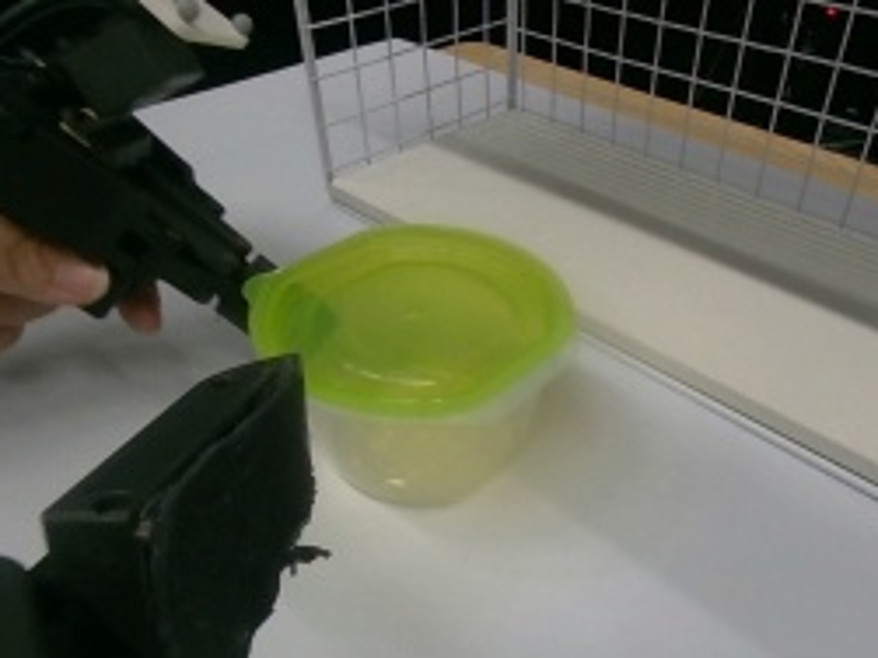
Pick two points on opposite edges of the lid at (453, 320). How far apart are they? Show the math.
Actual size ≈ 10.8 cm
Edge pixels: (250, 320), (571, 320)
Size in the image = 571 - 250 = 321 px
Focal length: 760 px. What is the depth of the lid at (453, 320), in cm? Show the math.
Depth = focal length · actual size / size in the image = 760 · 10.8 / 321 = 25.6 cm
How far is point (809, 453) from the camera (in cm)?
28.7
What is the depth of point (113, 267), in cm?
25.6
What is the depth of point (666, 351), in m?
0.32
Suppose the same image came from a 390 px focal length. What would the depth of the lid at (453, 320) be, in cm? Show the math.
Depth = focal length · actual size / size in the image = 390 · 10.8 / 321 = 13.1 cm
